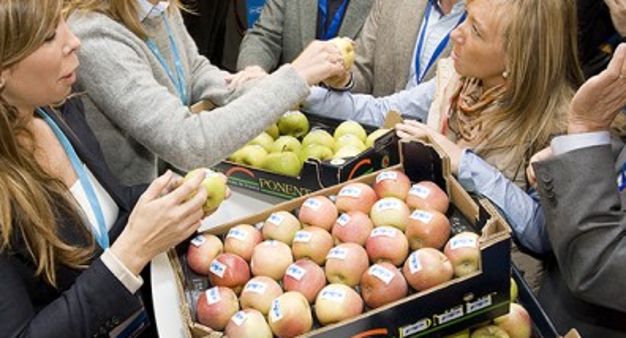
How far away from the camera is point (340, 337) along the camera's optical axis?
1.58m

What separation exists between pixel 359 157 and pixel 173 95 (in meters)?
0.62

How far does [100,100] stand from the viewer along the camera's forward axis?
2.23 m

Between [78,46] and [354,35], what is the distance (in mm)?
1471

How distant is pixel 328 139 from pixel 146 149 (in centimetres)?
60

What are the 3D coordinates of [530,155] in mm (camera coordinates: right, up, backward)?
(644, 40, -2153)

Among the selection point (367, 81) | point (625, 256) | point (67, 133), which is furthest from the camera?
point (367, 81)

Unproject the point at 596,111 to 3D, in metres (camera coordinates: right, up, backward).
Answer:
(0.70, 0.14, -1.77)

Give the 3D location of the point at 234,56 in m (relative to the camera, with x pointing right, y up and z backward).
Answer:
(-0.41, 0.60, -3.95)

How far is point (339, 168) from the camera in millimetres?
2065

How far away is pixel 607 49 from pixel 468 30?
3.51 feet

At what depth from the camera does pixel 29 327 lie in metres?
1.66

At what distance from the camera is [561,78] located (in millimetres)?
2216

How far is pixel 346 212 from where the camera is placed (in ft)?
6.22

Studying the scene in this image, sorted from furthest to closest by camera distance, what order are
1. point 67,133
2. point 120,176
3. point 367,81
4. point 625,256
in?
point 367,81
point 120,176
point 67,133
point 625,256

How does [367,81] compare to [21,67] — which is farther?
[367,81]

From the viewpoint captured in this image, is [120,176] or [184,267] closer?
[184,267]

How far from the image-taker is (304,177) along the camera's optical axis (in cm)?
213

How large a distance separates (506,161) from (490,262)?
2.10 feet

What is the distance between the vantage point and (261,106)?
88.0 inches

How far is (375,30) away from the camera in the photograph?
2.92 m

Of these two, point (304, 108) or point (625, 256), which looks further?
point (304, 108)

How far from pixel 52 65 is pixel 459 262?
1.06 meters
